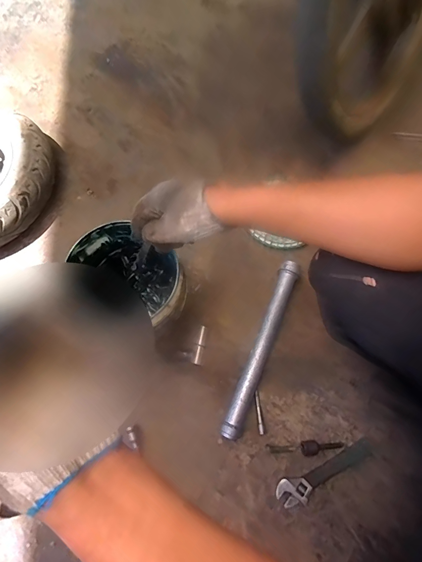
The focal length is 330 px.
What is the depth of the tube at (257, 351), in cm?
66.3
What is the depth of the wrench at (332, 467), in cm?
59.3
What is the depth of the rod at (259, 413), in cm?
62.8
